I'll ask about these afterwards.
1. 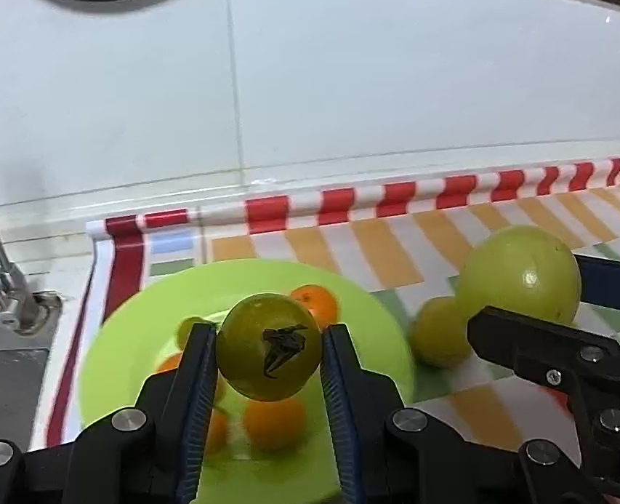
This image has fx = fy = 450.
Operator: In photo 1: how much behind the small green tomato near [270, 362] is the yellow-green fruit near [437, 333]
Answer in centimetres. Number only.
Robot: 17.6
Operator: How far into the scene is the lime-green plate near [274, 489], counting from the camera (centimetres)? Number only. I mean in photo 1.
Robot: 21.8
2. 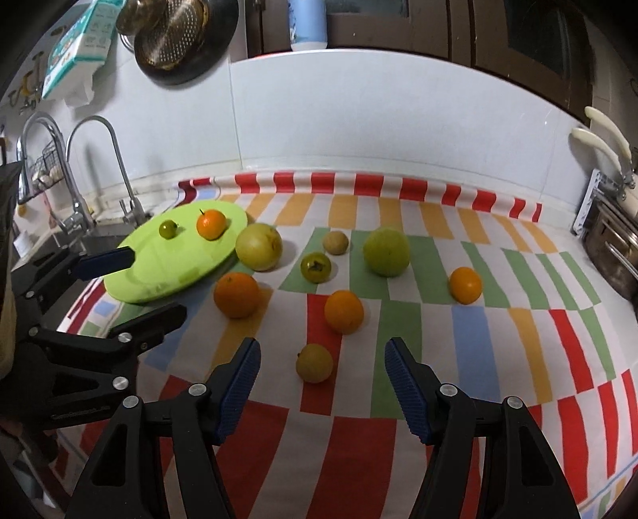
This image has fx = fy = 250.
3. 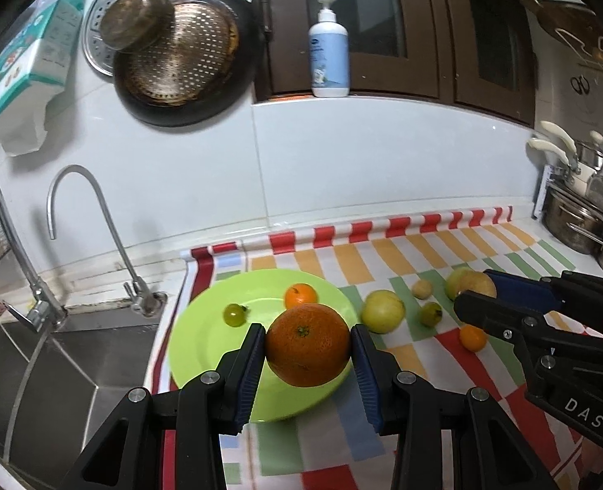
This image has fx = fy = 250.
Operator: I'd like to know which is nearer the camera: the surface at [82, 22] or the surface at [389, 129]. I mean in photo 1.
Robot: surface at [82, 22]
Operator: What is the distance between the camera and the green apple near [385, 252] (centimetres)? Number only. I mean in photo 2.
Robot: 22.7
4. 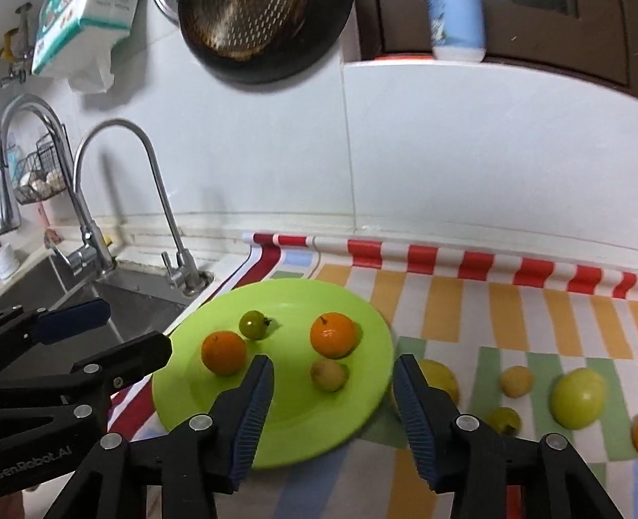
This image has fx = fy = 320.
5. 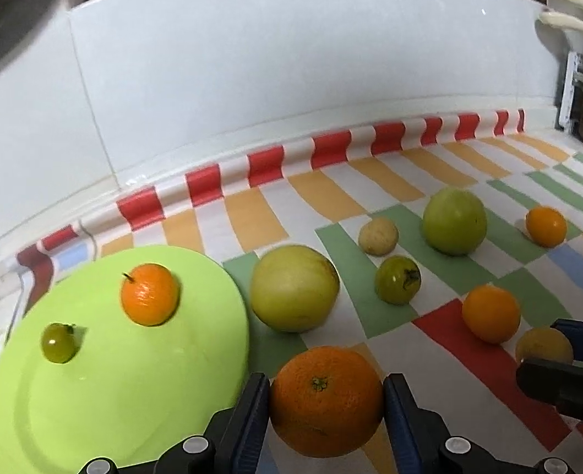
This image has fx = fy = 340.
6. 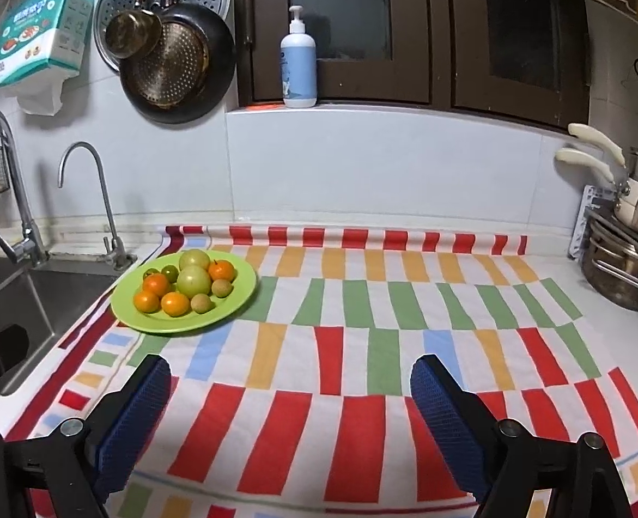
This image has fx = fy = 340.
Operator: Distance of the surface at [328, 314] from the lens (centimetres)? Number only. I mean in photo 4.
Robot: 27.1
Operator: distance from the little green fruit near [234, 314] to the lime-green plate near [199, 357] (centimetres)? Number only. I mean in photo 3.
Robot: 6.7
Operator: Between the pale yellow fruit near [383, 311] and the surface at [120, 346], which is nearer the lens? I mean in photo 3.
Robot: pale yellow fruit near [383, 311]
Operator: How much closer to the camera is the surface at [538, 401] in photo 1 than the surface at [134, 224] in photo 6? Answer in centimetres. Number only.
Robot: 36.3
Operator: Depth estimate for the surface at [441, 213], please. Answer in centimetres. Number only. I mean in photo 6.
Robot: 60.4
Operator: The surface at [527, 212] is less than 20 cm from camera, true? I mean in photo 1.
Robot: no
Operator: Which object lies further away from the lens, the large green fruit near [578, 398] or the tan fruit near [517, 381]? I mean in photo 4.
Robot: tan fruit
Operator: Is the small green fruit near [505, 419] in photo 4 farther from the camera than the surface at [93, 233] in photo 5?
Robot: no
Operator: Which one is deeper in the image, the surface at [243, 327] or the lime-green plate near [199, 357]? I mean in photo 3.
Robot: surface at [243, 327]
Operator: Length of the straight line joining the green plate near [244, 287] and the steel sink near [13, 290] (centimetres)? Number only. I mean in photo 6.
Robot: 55.2
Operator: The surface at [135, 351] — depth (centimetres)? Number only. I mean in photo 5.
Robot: 19.6
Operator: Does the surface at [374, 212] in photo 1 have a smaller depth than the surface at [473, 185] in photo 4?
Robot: no
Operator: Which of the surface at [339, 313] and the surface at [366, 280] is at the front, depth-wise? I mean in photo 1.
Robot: surface at [339, 313]
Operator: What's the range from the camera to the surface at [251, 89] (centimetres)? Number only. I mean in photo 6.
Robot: 57.9
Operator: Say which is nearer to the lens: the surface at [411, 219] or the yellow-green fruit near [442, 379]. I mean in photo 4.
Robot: yellow-green fruit near [442, 379]
